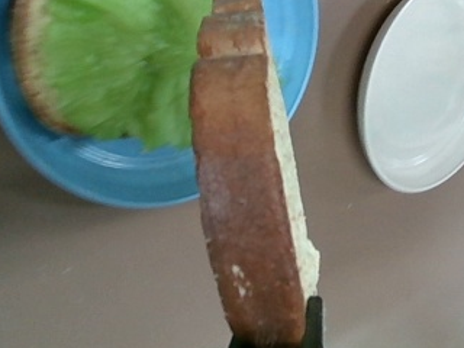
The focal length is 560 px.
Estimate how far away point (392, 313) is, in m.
0.617
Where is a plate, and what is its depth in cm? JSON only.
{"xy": [435, 70], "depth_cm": 52.9}
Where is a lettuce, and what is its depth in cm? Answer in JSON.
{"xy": [119, 31], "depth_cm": 28.7}
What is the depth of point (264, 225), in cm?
11.5
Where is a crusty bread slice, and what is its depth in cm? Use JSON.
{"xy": [261, 251], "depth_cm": 11.7}
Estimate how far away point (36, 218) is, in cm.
32.4
